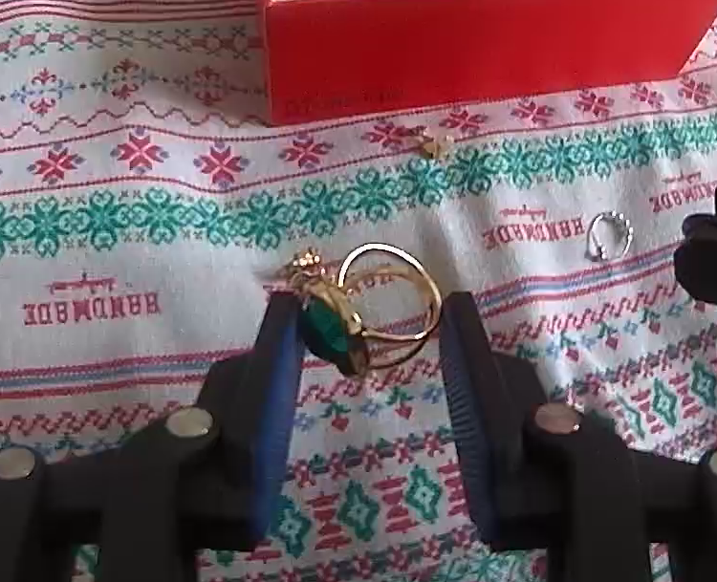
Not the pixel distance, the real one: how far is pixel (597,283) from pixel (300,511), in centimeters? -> About 11.7 centimeters.
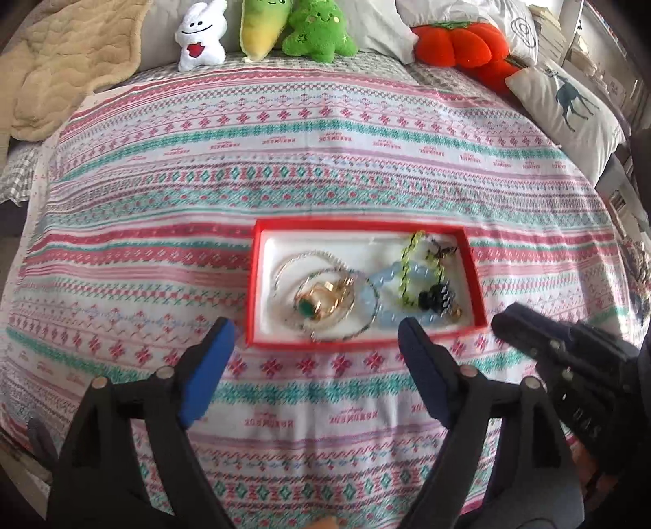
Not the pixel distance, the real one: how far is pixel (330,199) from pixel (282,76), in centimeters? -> About 24.5 centimeters.
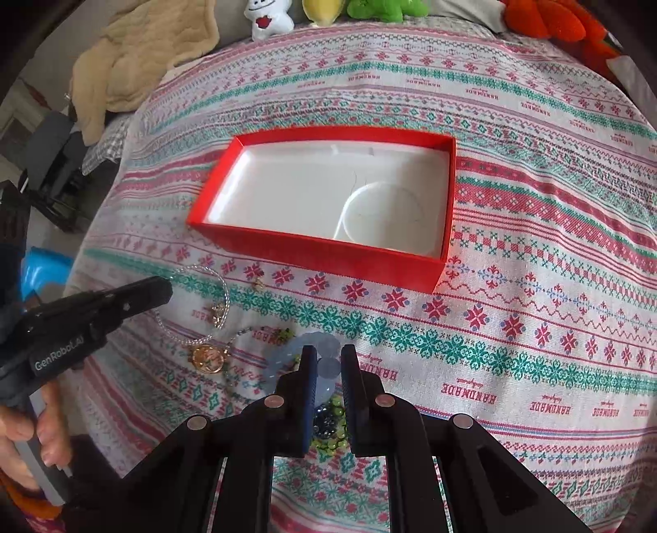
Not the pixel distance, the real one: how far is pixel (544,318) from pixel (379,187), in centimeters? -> About 14.9 centimeters.
